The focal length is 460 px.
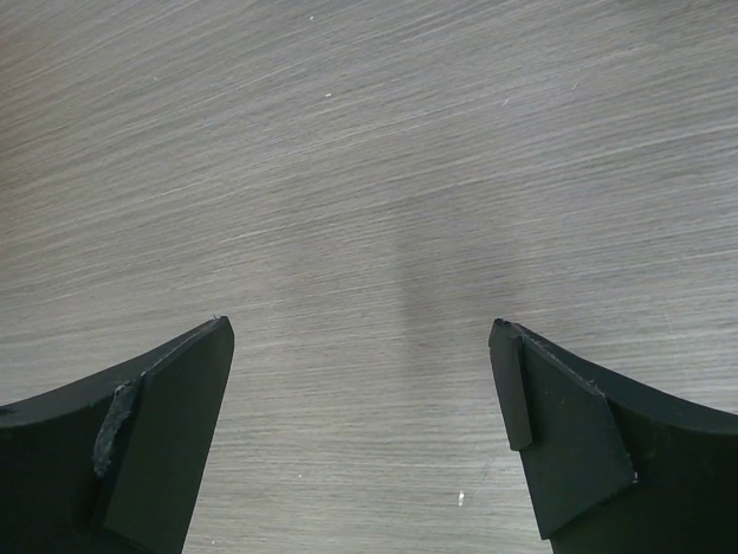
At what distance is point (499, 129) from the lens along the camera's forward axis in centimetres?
28.1

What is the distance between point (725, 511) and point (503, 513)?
9.24 inches

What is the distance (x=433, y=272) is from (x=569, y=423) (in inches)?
7.75

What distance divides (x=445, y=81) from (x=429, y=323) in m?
0.156

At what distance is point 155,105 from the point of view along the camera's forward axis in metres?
0.393

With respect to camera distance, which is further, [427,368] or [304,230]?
[304,230]

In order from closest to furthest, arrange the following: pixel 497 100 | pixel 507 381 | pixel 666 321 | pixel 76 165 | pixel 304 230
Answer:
pixel 507 381, pixel 666 321, pixel 497 100, pixel 304 230, pixel 76 165

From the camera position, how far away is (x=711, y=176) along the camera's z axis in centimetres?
23.8

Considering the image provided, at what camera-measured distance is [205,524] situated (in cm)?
34.3

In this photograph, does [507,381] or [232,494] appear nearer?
[507,381]

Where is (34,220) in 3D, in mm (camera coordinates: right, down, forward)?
(-323, -54, 443)

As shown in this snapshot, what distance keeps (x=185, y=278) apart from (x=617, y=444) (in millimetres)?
346

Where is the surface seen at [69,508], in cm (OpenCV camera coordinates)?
(-4.6, 3.6, 7.1)

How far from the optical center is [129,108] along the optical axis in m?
0.405

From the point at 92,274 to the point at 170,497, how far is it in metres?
0.366

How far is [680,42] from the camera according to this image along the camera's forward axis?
248 millimetres

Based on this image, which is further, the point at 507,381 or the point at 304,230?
the point at 304,230

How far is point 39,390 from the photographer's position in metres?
0.423

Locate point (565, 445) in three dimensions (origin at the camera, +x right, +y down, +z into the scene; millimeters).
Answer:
(42, 36, 98)

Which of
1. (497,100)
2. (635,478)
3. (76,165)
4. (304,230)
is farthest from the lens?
(76,165)

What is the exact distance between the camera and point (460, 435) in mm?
277

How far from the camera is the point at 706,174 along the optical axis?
23.9cm

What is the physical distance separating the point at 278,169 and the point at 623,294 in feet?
0.790
